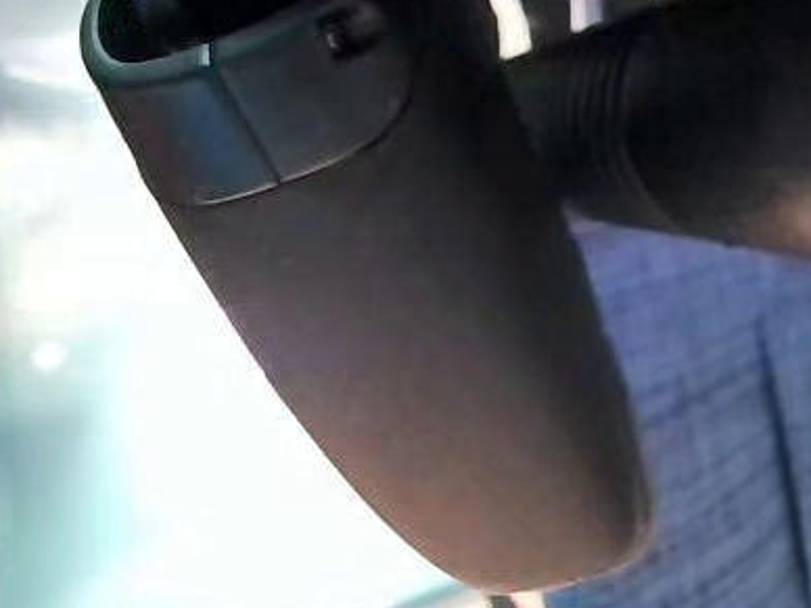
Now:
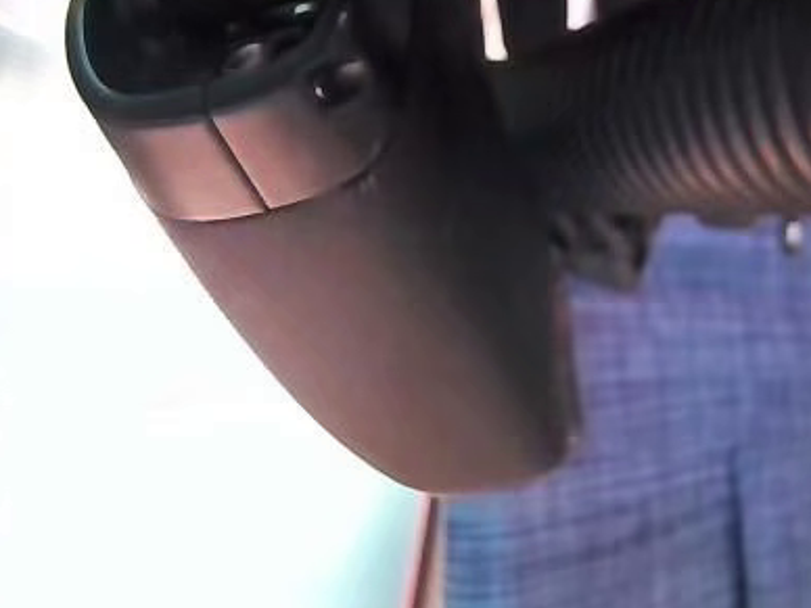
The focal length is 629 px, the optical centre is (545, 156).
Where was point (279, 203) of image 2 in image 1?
moved
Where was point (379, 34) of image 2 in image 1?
on the gripper
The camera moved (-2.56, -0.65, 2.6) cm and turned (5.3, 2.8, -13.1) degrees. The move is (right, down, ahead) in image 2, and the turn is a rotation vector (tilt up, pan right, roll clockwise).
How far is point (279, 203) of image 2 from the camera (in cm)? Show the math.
Match in image 1: it moved, so can't triangulate
Estimated depth ≈ 6.8 cm
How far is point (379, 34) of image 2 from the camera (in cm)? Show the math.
Match in image 1: it moves with the camera, so can't triangulate
Estimated depth ≈ 6.3 cm
